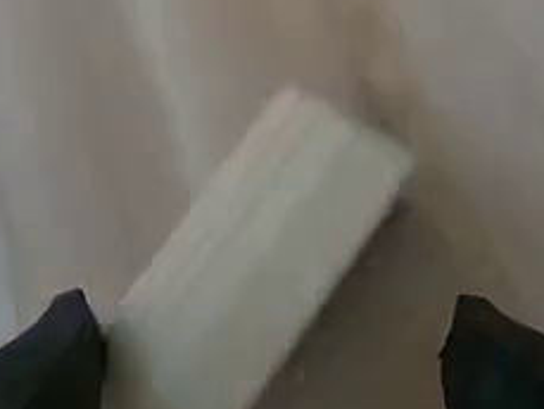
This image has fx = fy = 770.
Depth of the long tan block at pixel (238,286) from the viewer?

About 0.111 meters

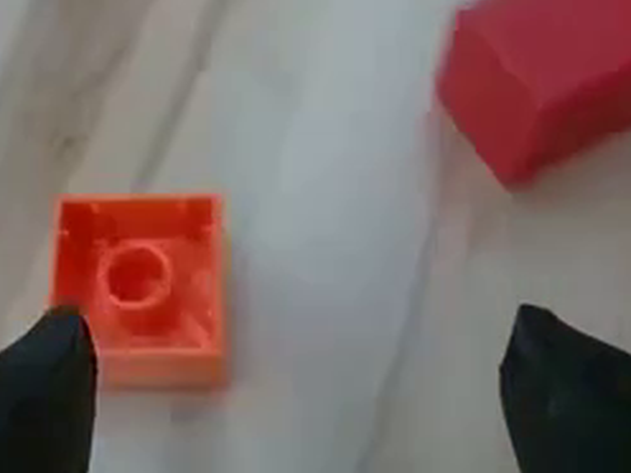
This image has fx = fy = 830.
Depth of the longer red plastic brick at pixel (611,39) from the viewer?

About 0.167 meters

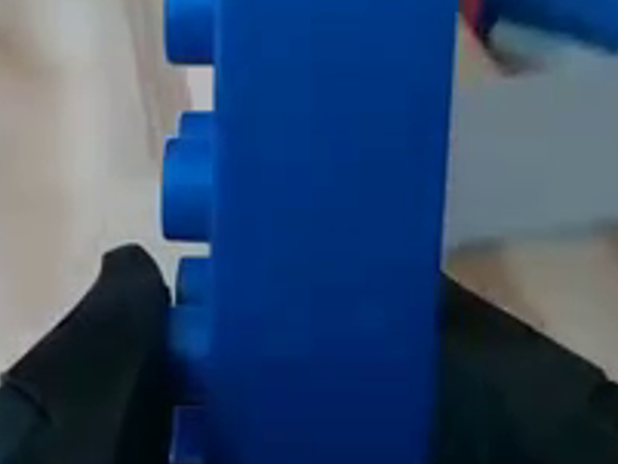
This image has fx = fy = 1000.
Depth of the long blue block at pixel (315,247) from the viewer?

About 0.083 meters

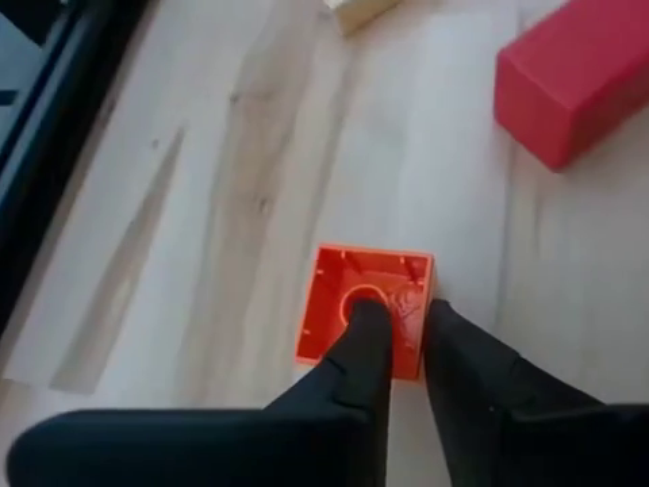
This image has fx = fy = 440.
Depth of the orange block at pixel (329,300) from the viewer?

About 0.104 meters

